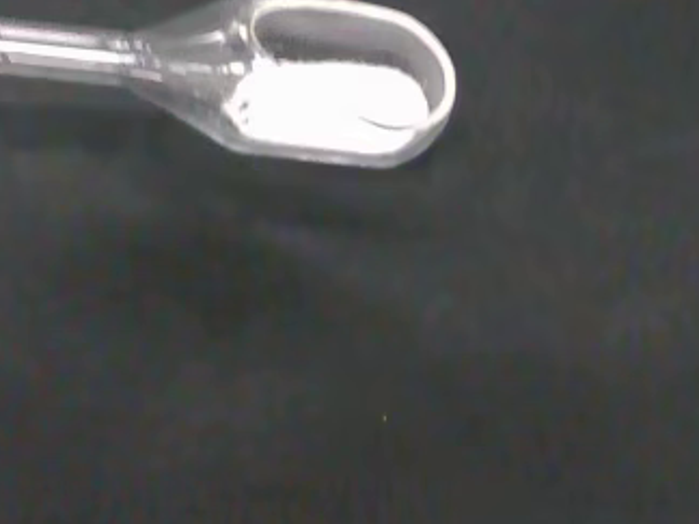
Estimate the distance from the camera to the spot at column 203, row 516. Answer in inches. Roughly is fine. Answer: 10 inches
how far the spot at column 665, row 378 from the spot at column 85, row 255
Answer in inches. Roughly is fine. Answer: 5 inches
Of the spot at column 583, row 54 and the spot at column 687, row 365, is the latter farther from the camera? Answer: No
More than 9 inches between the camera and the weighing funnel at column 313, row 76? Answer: Yes
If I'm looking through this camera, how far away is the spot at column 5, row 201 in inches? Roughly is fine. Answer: 11 inches
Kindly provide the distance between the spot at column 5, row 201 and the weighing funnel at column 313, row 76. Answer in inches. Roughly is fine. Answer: 3 inches
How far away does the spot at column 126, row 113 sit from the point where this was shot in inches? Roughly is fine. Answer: 12 inches
